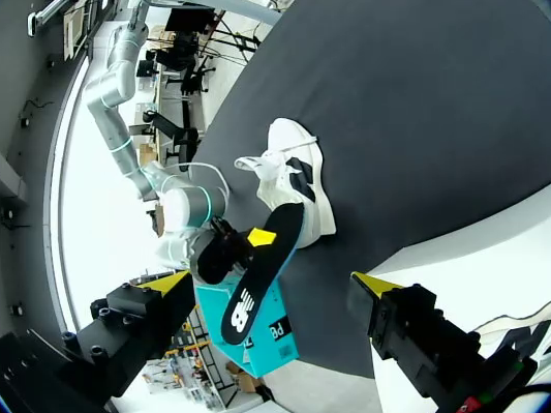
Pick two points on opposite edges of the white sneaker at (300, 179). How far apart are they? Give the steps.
Physical size ≈ 14.0 cm
Endpoints: (268, 205), (321, 163)
Apparent size = √((321 - 268)² + (205 - 163)²) = 68 px
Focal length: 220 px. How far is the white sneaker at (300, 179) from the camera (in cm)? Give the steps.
Depth = focal length · physical size / apparent size = 220 · 14.0 / 68 = 45.3 cm
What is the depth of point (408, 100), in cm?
27.8
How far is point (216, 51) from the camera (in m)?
2.599
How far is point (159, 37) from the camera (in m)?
2.574
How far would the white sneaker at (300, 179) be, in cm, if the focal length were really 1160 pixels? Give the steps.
Depth = focal length · physical size / apparent size = 1160 · 14.0 / 68 = 238.8 cm
